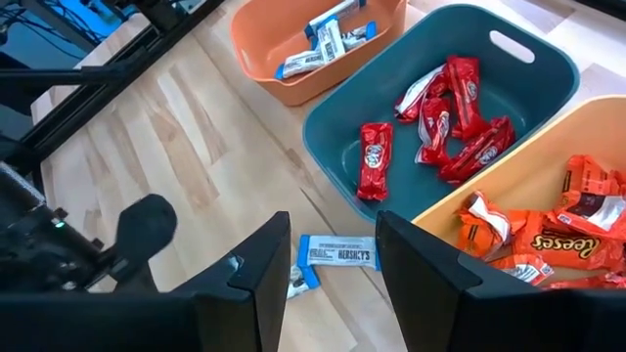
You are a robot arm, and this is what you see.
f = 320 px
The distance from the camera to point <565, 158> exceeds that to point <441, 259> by 20.1 cm.
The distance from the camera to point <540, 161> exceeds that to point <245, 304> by 21.2 cm.
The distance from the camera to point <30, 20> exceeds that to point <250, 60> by 94.1 cm.
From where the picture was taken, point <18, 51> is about 143.2 cm away.
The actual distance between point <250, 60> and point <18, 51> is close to 166.7 cm.
